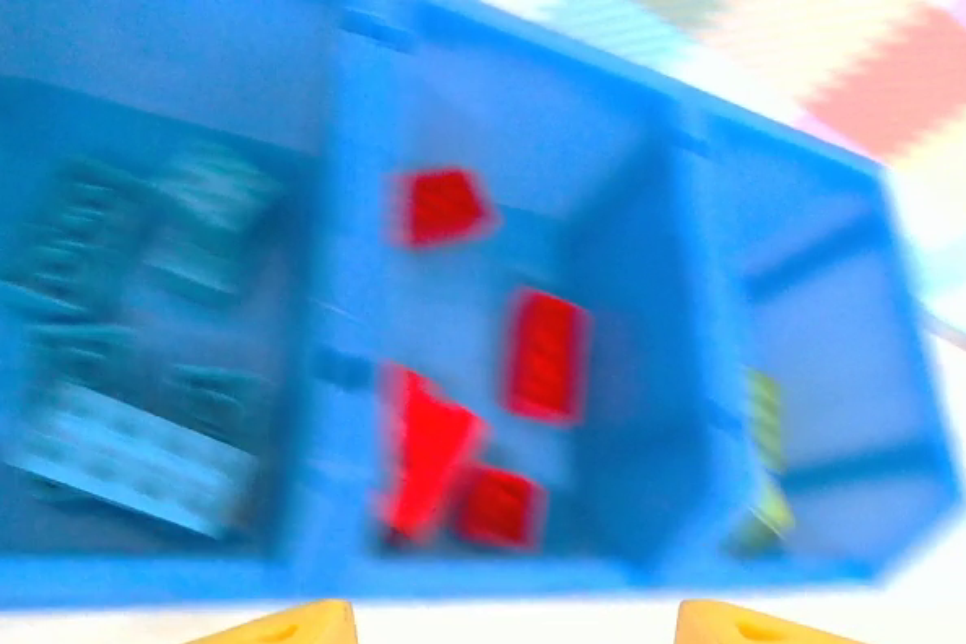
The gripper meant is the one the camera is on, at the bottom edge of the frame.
the light blue bricks at 137,457 left/right of gripper: left
range to the light blue bricks at 137,457: 228 millimeters
